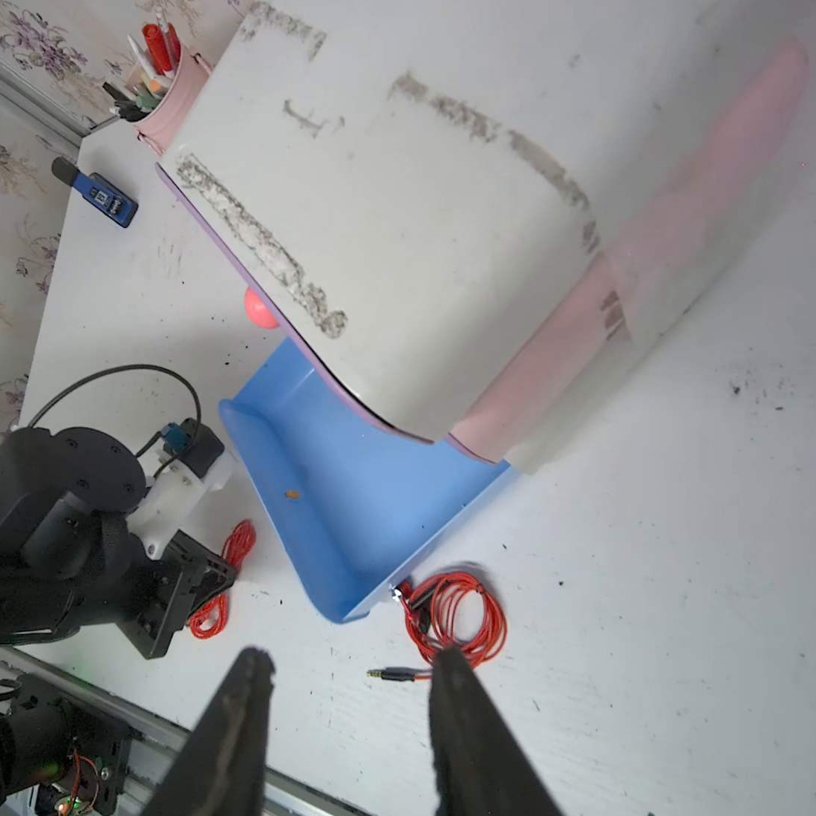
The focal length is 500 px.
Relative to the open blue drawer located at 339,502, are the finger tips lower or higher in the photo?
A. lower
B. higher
A
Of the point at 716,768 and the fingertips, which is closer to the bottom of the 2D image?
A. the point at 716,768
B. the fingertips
A
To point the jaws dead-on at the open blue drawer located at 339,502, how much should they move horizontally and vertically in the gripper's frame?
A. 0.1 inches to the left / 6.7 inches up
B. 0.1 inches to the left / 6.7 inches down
B
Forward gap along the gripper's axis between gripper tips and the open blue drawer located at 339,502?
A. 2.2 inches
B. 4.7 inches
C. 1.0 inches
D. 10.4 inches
D
